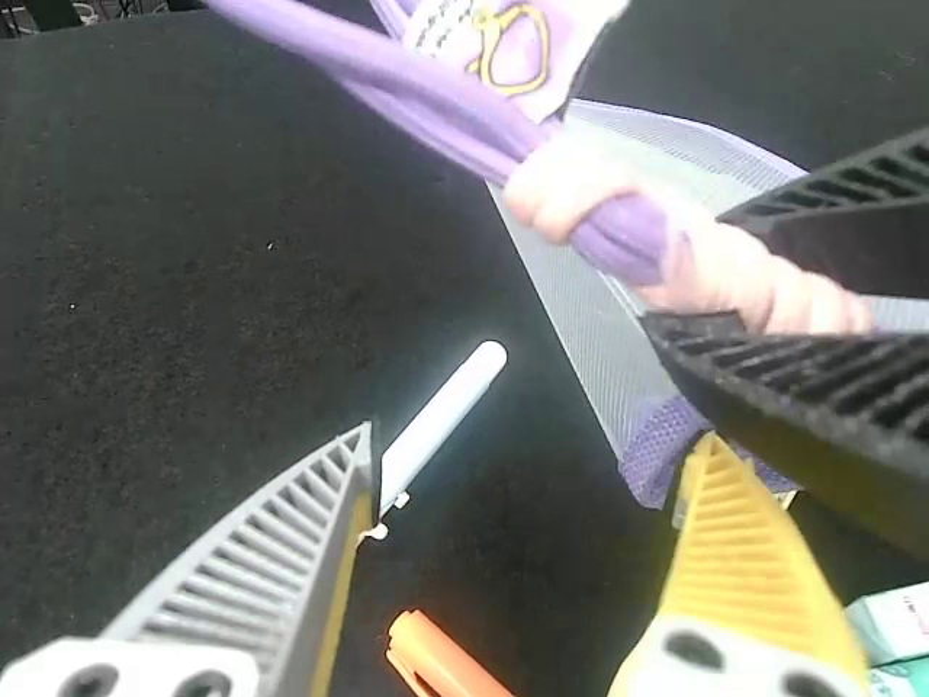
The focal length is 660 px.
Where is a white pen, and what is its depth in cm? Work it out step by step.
Position in the image: (443, 414)
Opposite edges: (417, 413), (449, 436)
Apparent size = sqrt((449 - 417)**2 + (436 - 413)**2) = 39 px
Real size ~ 1.4 cm
Depth = focal length * real size / apparent size = 660 * 1.4 / 39 = 23.7 cm
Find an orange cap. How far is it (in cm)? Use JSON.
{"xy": [428, 661], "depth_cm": 17.4}
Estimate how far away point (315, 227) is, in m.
0.30
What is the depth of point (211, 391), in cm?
24.4
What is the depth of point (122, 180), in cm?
32.5
